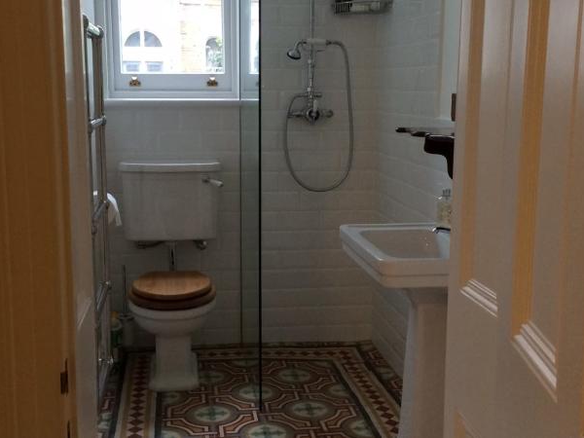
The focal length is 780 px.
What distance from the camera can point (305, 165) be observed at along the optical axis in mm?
3920

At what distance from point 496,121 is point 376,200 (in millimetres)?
2895

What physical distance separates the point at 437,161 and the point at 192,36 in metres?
1.57

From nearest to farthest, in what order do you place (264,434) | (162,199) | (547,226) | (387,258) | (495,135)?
(547,226) → (495,135) → (387,258) → (264,434) → (162,199)

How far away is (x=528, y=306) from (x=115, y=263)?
3183 mm

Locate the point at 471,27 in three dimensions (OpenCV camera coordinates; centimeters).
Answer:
(28, -30, 123)

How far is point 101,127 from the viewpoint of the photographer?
3.27 meters

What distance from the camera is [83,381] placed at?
1311 mm

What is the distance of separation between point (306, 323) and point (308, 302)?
0.12 m

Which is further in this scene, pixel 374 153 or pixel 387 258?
pixel 374 153

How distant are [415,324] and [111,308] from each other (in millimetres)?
1956

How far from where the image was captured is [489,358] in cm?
113

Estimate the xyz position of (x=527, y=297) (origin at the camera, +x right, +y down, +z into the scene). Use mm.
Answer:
(282, 94, 943)

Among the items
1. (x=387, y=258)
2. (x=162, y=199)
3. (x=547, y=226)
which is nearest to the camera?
(x=547, y=226)

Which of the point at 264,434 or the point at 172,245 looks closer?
the point at 264,434

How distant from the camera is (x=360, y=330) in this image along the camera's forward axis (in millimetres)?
4137

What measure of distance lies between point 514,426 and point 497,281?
0.65 feet

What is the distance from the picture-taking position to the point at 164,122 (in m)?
3.87

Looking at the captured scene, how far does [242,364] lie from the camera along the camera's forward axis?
3859mm

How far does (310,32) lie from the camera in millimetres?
3803

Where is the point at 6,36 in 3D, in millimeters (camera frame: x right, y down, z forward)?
(-365, -233, 989)

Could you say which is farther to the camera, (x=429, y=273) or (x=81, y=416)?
(x=429, y=273)

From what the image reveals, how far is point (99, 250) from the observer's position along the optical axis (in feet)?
10.3
